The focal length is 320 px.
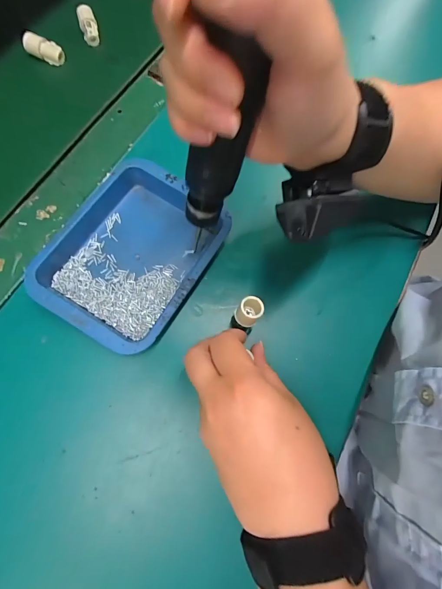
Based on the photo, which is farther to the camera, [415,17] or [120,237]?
[415,17]

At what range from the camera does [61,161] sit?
32.0 cm

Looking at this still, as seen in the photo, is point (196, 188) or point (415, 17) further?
point (415, 17)

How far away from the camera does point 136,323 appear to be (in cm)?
26.7

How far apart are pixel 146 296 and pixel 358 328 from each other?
0.203m

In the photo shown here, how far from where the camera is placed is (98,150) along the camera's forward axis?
1.067ft

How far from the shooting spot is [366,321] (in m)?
0.312

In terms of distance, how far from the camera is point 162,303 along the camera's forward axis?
277 millimetres

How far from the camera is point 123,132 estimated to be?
13.20 inches

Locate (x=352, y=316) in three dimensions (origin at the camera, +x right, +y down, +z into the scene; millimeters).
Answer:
(129, 21, 312)

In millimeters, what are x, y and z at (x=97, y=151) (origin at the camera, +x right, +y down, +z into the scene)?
(-126, -146, 325)

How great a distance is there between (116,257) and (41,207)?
90 mm

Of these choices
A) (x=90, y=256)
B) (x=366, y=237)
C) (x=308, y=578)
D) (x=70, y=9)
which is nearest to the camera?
(x=308, y=578)

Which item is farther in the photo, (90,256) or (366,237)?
(366,237)

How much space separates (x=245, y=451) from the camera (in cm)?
18.7

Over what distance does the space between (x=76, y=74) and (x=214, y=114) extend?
33.6cm

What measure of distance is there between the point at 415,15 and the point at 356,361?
71.9 centimetres

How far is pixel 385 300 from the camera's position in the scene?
0.319m

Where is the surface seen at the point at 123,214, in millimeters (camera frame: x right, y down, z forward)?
(-92, -76, 303)

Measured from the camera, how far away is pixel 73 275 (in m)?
0.279

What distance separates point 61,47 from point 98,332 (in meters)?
0.335

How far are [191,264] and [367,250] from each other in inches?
7.03

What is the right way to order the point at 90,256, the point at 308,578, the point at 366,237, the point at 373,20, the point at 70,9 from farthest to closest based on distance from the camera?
the point at 373,20
the point at 70,9
the point at 366,237
the point at 90,256
the point at 308,578
